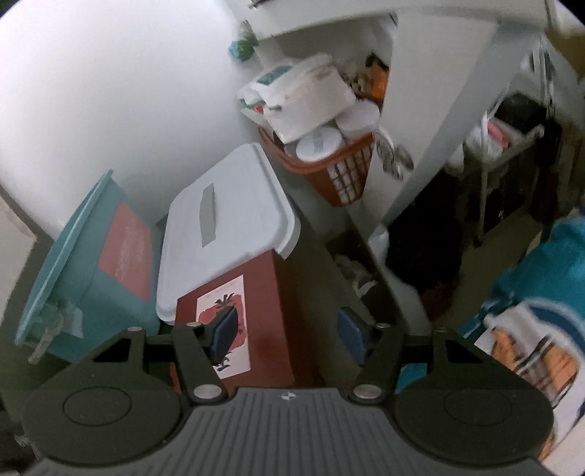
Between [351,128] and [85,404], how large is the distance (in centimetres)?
27.0

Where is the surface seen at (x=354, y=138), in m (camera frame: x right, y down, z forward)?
(0.064, -0.106, 0.244)

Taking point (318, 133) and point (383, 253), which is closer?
point (318, 133)

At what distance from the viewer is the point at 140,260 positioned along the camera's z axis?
0.316 m

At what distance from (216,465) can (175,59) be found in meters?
0.507

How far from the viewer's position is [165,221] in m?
0.456

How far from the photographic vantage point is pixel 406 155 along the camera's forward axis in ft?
0.444

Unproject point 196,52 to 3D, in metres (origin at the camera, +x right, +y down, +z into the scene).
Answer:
(-0.156, -0.330, 0.351)

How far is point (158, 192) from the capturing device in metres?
0.495

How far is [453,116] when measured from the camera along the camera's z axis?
8.8cm

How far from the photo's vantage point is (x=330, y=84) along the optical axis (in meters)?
0.217

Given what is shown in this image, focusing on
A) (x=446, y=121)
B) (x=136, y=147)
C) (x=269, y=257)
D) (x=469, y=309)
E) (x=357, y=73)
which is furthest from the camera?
(x=469, y=309)

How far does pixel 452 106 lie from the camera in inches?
3.09

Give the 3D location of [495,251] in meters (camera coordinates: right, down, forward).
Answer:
(0.571, 0.009, 0.594)

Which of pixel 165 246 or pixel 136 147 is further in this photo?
pixel 136 147

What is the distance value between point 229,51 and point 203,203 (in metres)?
0.272

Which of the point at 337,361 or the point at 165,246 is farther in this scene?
the point at 165,246

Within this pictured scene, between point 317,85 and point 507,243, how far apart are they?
2.320 ft

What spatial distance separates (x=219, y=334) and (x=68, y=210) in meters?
0.575

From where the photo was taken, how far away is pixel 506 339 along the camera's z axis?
0.129m

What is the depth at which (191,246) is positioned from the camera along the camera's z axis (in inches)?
12.18

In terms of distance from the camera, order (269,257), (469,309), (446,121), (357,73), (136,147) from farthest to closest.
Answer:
(469,309) → (136,147) → (357,73) → (269,257) → (446,121)

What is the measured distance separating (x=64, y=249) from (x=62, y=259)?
0.010 metres
